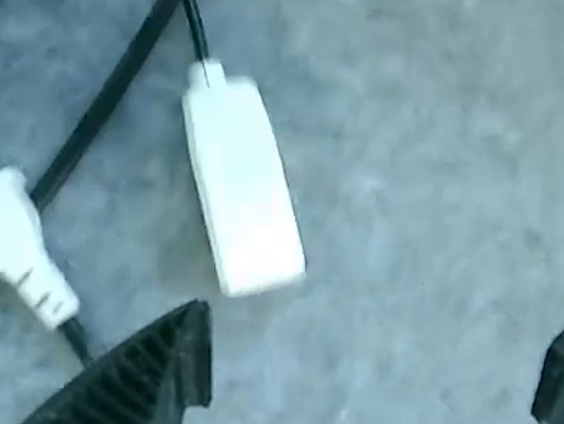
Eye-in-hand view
deeper object, point x=395, y=84 vs point x=262, y=217 ... Point x=395, y=84
estimated 3D distance, point x=488, y=193 to point x=463, y=350 ... 0.05 metres
point x=329, y=232 depth (from camera) ... 0.19 metres
camera depth of point x=459, y=324 ... 0.20 metres
distance between point x=329, y=232 and point x=262, y=217 ... 0.04 metres
depth at point x=67, y=80 ... 0.17 metres
range to point x=488, y=193 ... 0.20 metres
